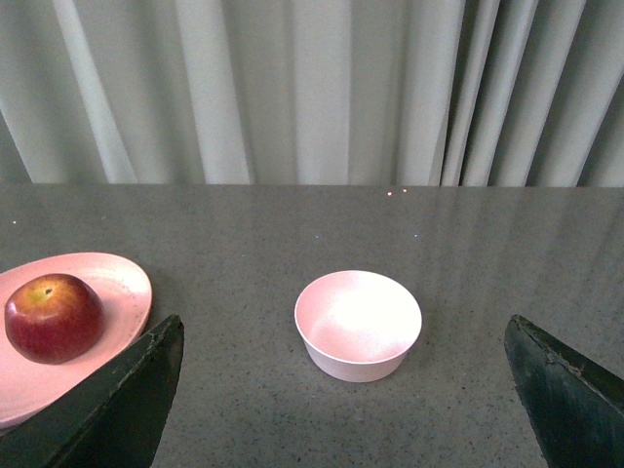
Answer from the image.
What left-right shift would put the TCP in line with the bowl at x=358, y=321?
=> Right by 4cm.
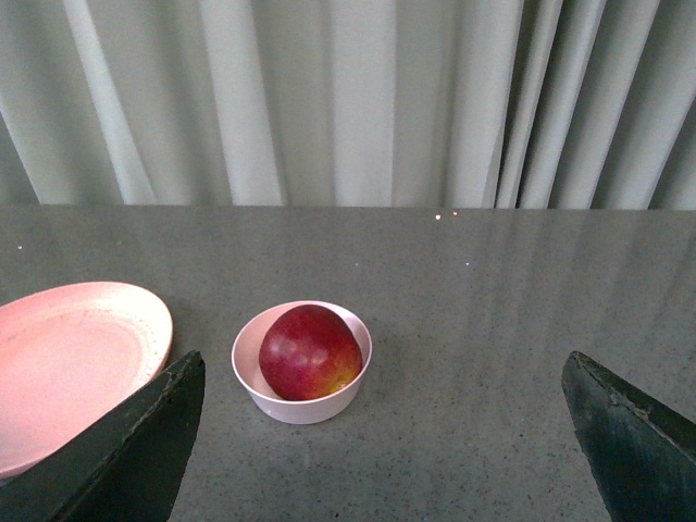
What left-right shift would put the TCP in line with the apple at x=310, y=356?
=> Left by 4cm.
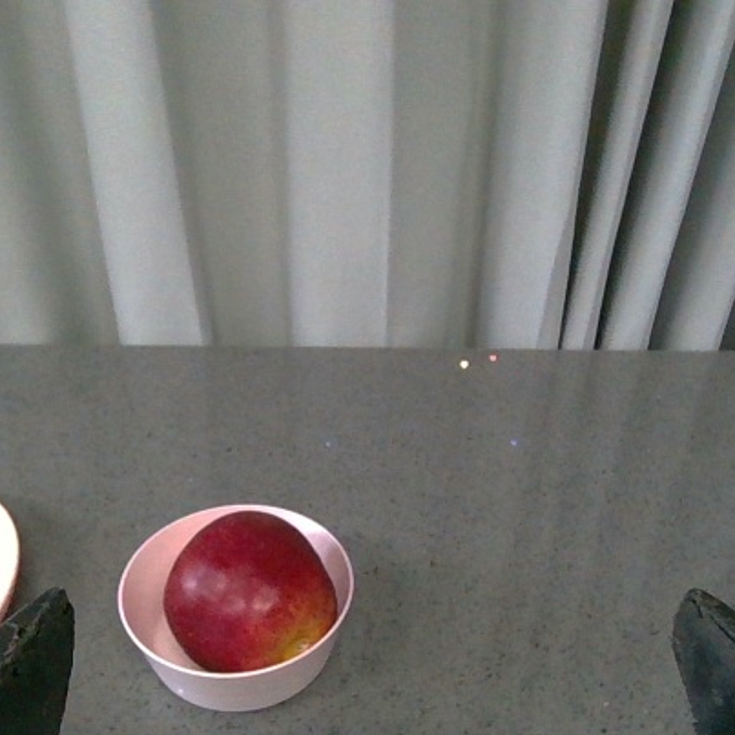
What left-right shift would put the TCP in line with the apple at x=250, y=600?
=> Left by 4cm.
